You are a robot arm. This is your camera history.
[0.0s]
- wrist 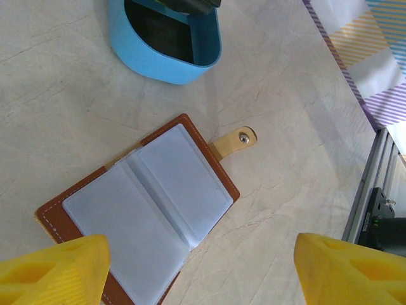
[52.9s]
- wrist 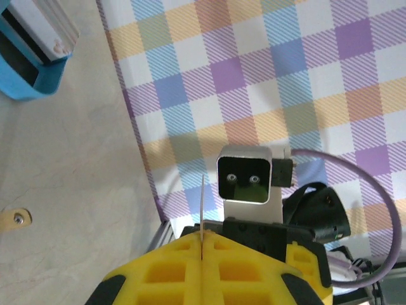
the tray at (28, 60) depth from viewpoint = 36.3 cm
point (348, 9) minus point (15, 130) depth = 34.9 cm
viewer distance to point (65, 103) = 43.5 cm
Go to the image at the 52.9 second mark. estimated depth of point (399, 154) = 72.2 cm
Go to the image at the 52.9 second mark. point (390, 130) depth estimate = 71.2 cm
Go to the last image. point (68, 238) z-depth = 36.5 cm
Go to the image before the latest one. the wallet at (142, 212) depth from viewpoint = 19.2 cm
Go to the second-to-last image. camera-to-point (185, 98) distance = 26.2 cm
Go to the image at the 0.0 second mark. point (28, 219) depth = 15.9 cm
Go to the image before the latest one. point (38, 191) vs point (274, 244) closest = point (38, 191)
